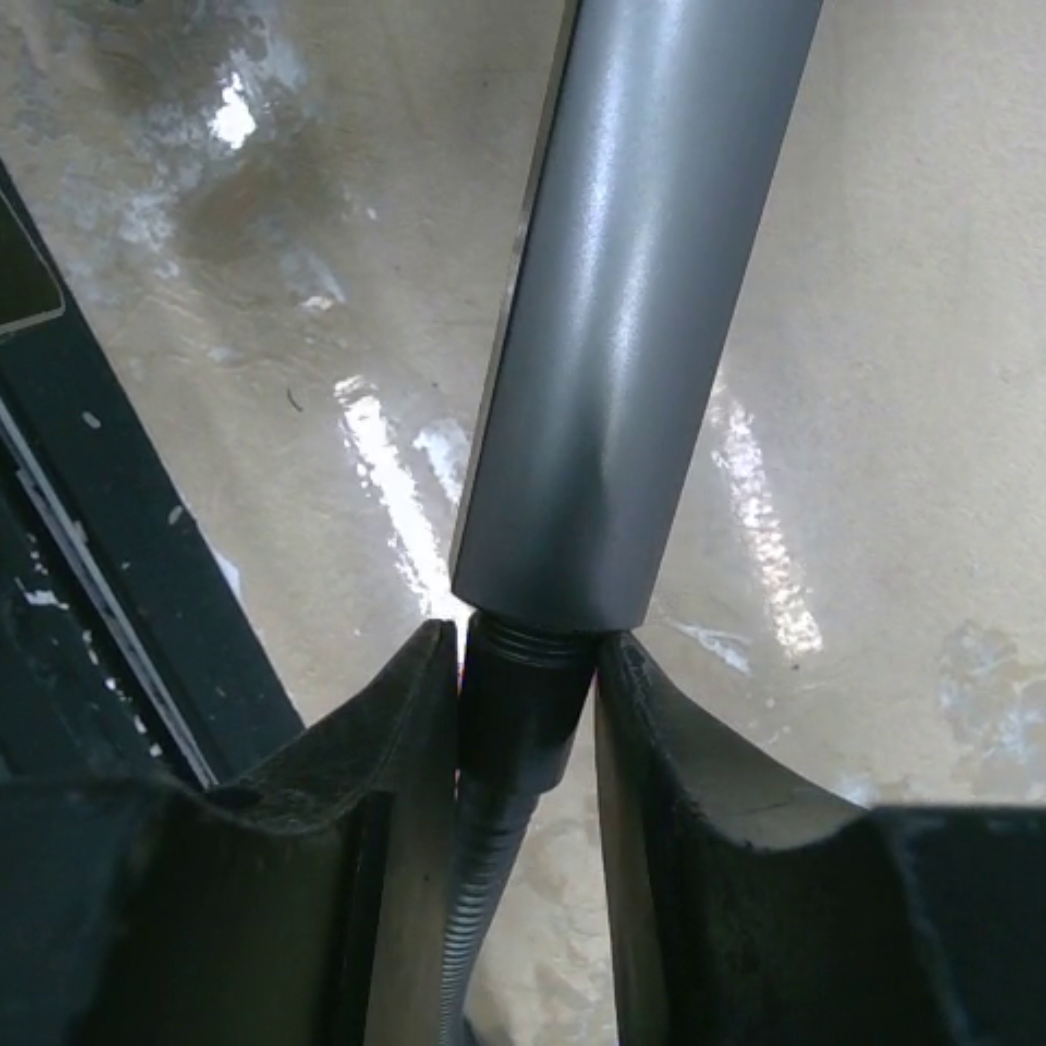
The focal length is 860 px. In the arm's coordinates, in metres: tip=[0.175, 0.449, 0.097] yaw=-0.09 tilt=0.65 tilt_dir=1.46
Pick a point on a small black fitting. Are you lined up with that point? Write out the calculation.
Small black fitting: pixel (526, 685)
Where the gripper would land if lowered vertically: (528, 639)
Error right in the picture ≈ 0.000 m
Error up in the picture ≈ 0.001 m
Picture right, in the arm's axes = (cos(yaw), sin(yaw)) = (cos(-0.09), sin(-0.09)) = (0.996, -0.090)
Picture up, in the arm's axes = (-sin(yaw), cos(yaw)) = (0.090, 0.996)
Move = error right · picture right + error up · picture up = 0.000 · (0.996, -0.090) + 0.001 · (0.090, 0.996) = (0.000, 0.001) m
Target = tip + move = (0.175, 0.449) + (0.000, 0.001) = (0.175, 0.450) m
Length of the move = √(0.000² + 0.001²) = 0.001 m
Lined up (within 0.02 m)? 0.001 < 0.02, so yes
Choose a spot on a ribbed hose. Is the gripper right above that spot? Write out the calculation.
Ribbed hose: pixel (491, 822)
Where the gripper would land if lowered vertically: (528, 639)
Error right in the picture ≈ -0.006 m
Error up in the picture ≈ -0.024 m
Picture right, in the arm's axes = (cos(yaw), sin(yaw)) = (cos(-0.09), sin(-0.09)) = (0.996, -0.090)
Picture up, in the arm's axes = (-sin(yaw), cos(yaw)) = (0.090, 0.996)
Move = error right · picture right + error up · picture up = -0.006 · (0.996, -0.090) + (-0.024) · (0.090, 0.996) = (-0.008, -0.023) m
Target = tip + move = (0.175, 0.449) + (-0.008, -0.023) = (0.167, 0.426) m
Length of the move = √((-0.008)² + (-0.023)²) = 0.024 m
Lined up (within 0.02 m)? 0.024 ≥ 0.02, so no
